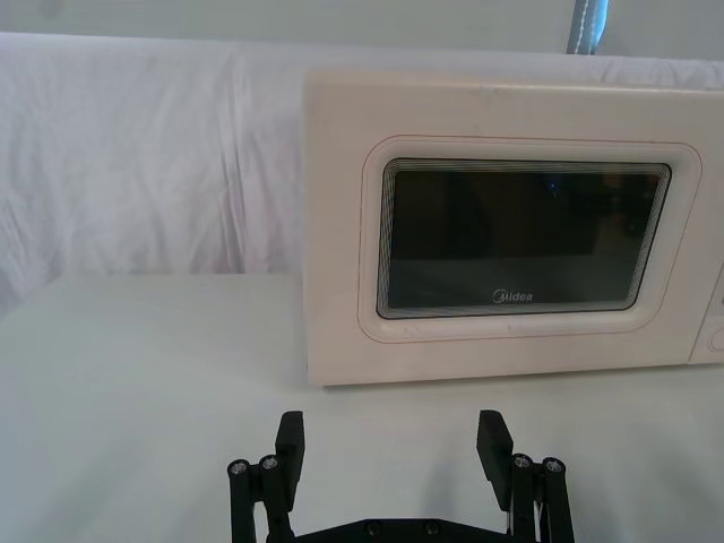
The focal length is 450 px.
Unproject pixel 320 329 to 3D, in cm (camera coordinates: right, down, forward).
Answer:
(-3.4, 4.3, 34.1)

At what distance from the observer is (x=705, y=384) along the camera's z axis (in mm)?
408

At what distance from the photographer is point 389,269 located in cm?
33.6

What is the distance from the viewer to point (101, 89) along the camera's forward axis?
0.590 metres

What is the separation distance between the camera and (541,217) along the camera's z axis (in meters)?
0.343

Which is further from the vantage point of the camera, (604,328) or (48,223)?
(48,223)

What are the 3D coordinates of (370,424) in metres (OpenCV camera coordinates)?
(0.004, 0.119, 0.352)

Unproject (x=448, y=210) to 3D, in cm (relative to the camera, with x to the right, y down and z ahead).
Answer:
(6.1, -4.5, 32.7)

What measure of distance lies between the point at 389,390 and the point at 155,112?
0.494 meters

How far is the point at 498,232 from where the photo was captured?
0.342 m

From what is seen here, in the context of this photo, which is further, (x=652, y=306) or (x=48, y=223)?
(x=48, y=223)

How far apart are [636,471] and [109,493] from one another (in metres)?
0.359

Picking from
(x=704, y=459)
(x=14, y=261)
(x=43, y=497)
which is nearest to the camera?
(x=43, y=497)

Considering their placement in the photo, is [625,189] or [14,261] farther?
[14,261]

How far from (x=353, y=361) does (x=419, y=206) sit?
0.435 feet

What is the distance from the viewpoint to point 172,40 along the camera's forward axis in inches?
23.23

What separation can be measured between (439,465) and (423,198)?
189mm

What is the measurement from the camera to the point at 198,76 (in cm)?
59.6

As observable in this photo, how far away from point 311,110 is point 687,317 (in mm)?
370

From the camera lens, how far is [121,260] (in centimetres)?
66.7

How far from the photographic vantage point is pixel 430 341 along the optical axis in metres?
0.361

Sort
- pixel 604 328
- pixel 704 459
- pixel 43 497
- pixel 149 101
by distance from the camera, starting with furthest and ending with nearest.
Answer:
pixel 149 101, pixel 604 328, pixel 704 459, pixel 43 497

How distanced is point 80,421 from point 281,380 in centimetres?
15.8
